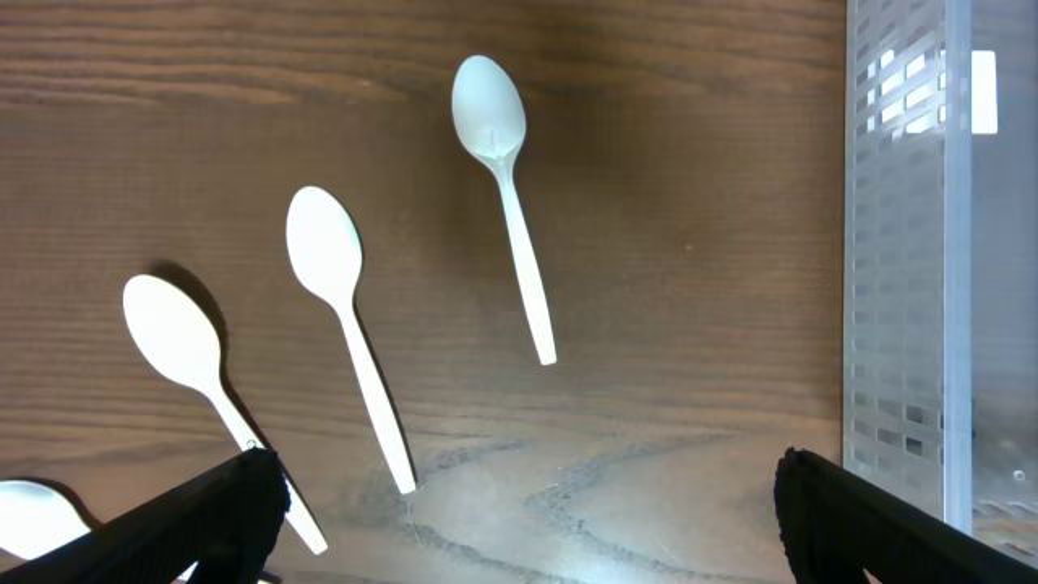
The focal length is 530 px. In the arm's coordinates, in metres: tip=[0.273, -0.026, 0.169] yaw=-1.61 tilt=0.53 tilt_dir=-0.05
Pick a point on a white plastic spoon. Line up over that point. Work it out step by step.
White plastic spoon: pixel (171, 326)
Spot straight below the gripper: (518, 382)
Gap right in the image: about -0.179 m
Gap up in the image: about 0.028 m
Image right, in the arm's axes = (cos(yaw), sin(yaw)) = (cos(-1.61), sin(-1.61)) = (-0.039, -0.999)
Image up, in the arm's axes = (-sin(yaw), cos(yaw)) = (0.999, -0.039)
Move = gap right * image right + gap up * image up = -0.179 * (-0.039, -0.999) + 0.028 * (0.999, -0.039) = (0.035, 0.178) m
Target = tip + move = (0.273, -0.026) + (0.035, 0.178) = (0.308, 0.152) m
Distance to move = sqrt(0.035^2 + 0.178^2) = 0.181 m
Lined up before the move (within 0.02 m)? 0.181 >= 0.02, so no
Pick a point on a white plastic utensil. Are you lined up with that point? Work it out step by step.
White plastic utensil: pixel (488, 112)
Spot straight below the gripper: (518, 382)
Gap right in the image: about -0.017 m
Gap up in the image: about 0.141 m
Image right, in the arm's axes = (cos(yaw), sin(yaw)) = (cos(-1.61), sin(-1.61)) = (-0.039, -0.999)
Image up, in the arm's axes = (-sin(yaw), cos(yaw)) = (0.999, -0.039)
Move = gap right * image right + gap up * image up = -0.017 * (-0.039, -0.999) + 0.141 * (0.999, -0.039) = (0.142, 0.011) m
Target = tip + move = (0.273, -0.026) + (0.142, 0.011) = (0.415, -0.015) m
Distance to move = sqrt(0.142^2 + 0.011^2) = 0.142 m
Lined up (within 0.02 m)? 0.142 >= 0.02, so no
